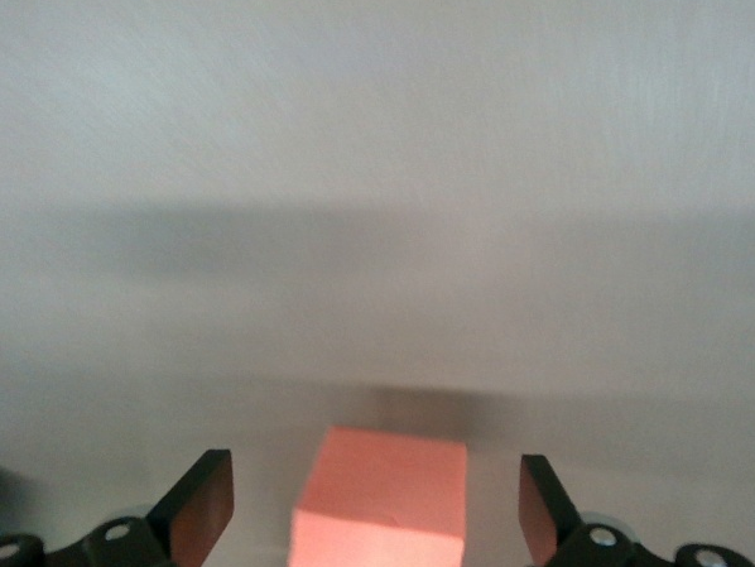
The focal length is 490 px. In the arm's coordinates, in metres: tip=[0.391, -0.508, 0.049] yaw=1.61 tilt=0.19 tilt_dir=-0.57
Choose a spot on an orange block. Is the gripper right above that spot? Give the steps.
Orange block: at (379, 515)
Spot straight below the gripper: (398, 404)
Error right in the image ≈ -0.001 m
Error up in the image ≈ -0.019 m
Image right, in the arm's axes = (cos(yaw), sin(yaw)) = (cos(1.61), sin(1.61)) = (-0.039, 0.999)
Image up, in the arm's axes = (-sin(yaw), cos(yaw)) = (-0.999, -0.039)
Move = error right × image right + error up × image up = -0.001 × (-0.039, 0.999) + (-0.019) × (-0.999, -0.039) = (0.019, 0.000) m
New position = tip + move = (0.391, -0.508) + (0.019, 0.000) = (0.410, -0.508) m
Length of the move = √(0.019² + 0.000²) = 0.019 m
Lined up (within 0.02 m)? 0.019 < 0.02, so yes
